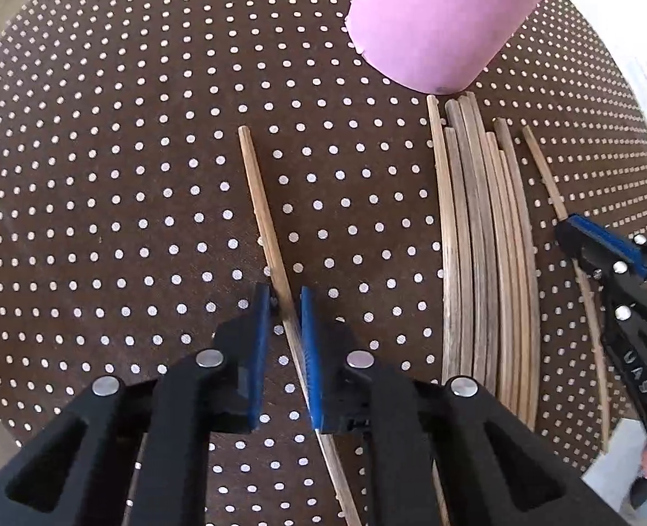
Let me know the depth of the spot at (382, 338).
0.146 metres

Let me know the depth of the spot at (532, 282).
0.149 metres

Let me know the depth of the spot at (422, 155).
0.159 metres

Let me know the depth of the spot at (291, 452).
0.135 metres

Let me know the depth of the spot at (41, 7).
0.127 metres

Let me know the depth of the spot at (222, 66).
0.147 metres

